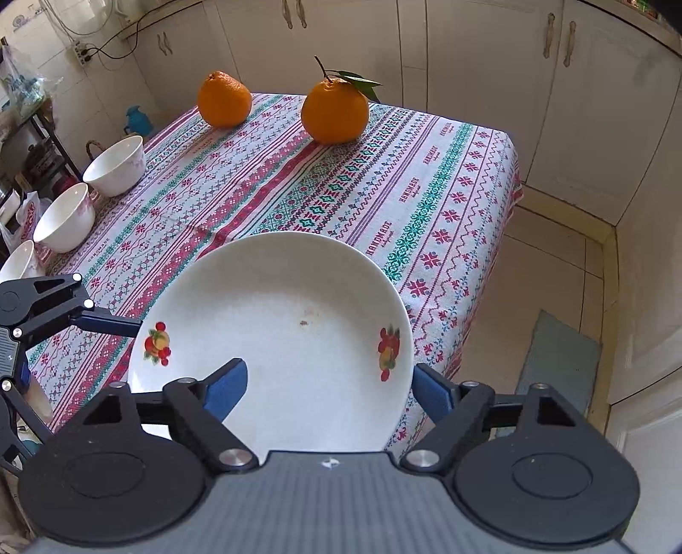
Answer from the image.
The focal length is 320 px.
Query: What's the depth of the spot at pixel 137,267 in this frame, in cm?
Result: 29.3 cm
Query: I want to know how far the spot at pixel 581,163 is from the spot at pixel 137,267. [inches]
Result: 44.1 in
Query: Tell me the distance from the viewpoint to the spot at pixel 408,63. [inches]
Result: 30.4 in
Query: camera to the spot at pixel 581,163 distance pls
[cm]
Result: 68.9 cm
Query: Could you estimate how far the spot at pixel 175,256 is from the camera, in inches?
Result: 11.4 in
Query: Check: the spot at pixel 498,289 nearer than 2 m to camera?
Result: Yes
